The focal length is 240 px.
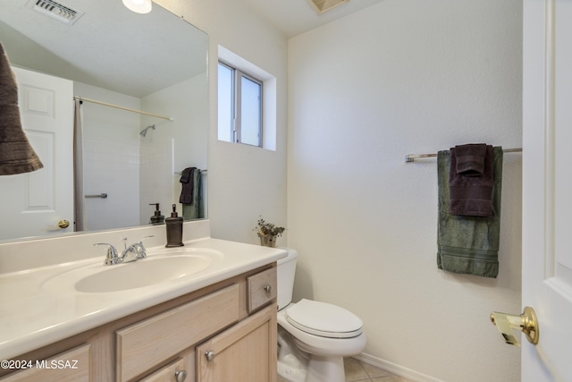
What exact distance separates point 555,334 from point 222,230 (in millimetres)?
1346

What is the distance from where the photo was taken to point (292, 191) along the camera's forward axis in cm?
197

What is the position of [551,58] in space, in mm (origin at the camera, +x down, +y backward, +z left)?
(-226, -415, -454)

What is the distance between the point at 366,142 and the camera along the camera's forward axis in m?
1.66

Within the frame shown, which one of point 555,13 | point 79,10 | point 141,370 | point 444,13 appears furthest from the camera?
point 444,13

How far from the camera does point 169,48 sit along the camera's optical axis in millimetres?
1235

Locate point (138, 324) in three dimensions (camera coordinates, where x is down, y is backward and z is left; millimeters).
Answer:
(315, -575, 348)

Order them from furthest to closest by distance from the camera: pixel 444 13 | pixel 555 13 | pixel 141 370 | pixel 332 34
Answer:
pixel 332 34 → pixel 444 13 → pixel 141 370 → pixel 555 13

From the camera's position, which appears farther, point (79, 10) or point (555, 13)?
point (79, 10)

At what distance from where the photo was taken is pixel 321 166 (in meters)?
1.84

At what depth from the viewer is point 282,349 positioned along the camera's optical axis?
1.48m

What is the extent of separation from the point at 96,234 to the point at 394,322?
1.69 metres

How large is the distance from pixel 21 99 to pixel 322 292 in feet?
6.13

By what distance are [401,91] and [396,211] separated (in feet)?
2.50

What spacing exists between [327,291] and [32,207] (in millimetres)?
1675

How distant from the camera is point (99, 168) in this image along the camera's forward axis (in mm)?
1003

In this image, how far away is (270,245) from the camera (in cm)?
160

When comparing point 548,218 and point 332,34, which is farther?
point 332,34

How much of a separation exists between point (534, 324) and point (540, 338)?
27 millimetres

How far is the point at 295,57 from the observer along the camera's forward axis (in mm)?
1960

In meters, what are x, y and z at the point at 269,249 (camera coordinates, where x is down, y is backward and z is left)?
(0.25, -1.03, 0.07)

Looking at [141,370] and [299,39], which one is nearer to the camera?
[141,370]

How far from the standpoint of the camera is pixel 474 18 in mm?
1336
